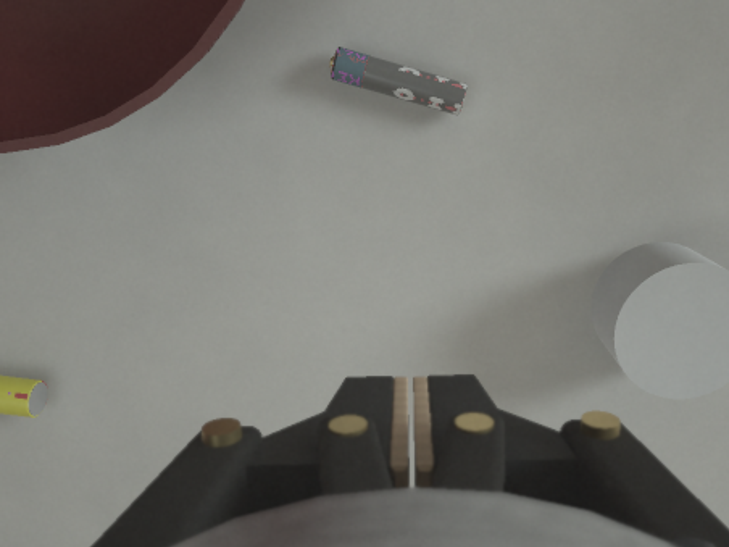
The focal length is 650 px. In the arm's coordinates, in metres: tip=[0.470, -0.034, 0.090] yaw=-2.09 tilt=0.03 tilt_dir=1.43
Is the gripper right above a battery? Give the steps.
Battery: pixel (397, 81)
Spot straight below the gripper: (419, 244)
Gap right in the picture ~ -0.007 m
Gap up in the picture ~ 0.056 m
Picture right, in the arm's axes = (cos(yaw), sin(yaw)) = (cos(-2.09), sin(-2.09)) = (-0.496, -0.868)
Picture up, in the arm's axes = (-sin(yaw), cos(yaw)) = (0.868, -0.496)
Move = gap right * picture right + gap up * picture up = -0.007 * (-0.496, -0.868) + 0.056 * (0.868, -0.496) = (0.052, -0.022) m
Target = tip + move = (0.470, -0.034) + (0.052, -0.022) = (0.522, -0.056) m
Length of the move = sqrt(0.052**2 + (-0.022)**2) = 0.056 m
Lined up (within 0.02 m)? 0.056 >= 0.02, so no
